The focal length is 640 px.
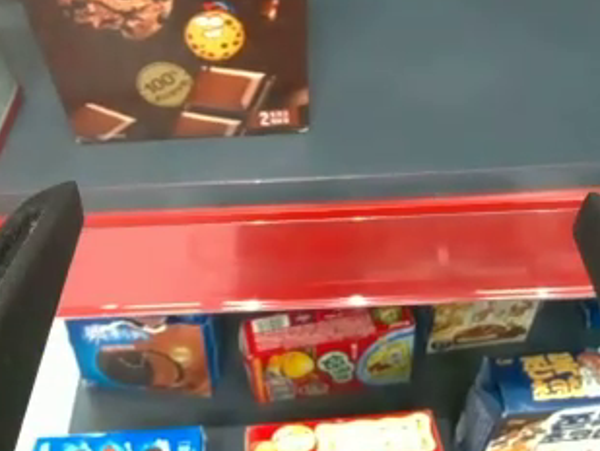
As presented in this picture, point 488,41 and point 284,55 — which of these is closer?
point 284,55

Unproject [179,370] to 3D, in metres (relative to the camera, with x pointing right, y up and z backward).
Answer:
(-0.103, -0.124, -0.537)

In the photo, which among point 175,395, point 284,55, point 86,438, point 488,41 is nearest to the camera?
point 284,55

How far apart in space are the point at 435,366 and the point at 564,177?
0.374m

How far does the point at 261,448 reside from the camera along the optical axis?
17.76 inches

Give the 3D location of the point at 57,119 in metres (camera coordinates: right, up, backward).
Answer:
(-0.093, 0.041, -0.241)

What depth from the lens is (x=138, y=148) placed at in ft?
0.759

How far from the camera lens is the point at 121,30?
198 millimetres

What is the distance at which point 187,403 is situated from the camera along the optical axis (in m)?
0.553

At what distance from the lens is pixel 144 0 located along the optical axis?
0.629ft

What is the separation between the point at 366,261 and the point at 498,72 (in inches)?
3.92

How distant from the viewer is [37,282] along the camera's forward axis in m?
0.103

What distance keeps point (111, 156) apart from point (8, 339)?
0.475 feet

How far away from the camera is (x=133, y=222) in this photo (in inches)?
8.42

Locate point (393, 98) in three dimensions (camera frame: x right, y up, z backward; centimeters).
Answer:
(3.6, 4.9, -24.8)

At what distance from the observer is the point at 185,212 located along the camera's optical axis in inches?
8.48

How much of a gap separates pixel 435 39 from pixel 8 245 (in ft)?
0.708

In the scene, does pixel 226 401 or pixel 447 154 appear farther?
pixel 226 401

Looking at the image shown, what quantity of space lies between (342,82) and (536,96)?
0.245 ft

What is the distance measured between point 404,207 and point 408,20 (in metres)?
0.107

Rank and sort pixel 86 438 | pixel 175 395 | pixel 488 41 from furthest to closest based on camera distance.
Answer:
pixel 175 395 > pixel 86 438 > pixel 488 41

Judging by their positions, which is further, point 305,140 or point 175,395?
point 175,395

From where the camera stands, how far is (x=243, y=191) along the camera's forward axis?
0.221m
